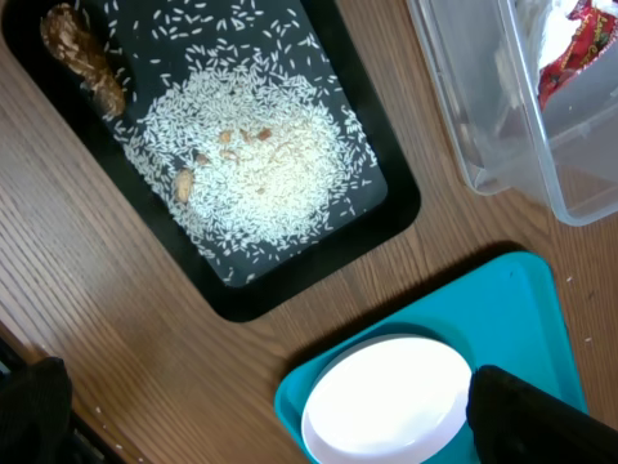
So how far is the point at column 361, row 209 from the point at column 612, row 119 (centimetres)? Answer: I'd say 23.4 cm.
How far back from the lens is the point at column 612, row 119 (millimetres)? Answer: 386 mm from the camera.
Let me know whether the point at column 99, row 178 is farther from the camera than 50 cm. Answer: No.
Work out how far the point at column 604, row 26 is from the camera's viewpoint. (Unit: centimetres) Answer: It's 32.3 cm away.
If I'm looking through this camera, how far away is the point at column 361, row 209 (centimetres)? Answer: The point at column 361, row 209 sits about 36.7 cm away.
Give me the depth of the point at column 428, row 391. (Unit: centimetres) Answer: Its depth is about 46.5 cm.
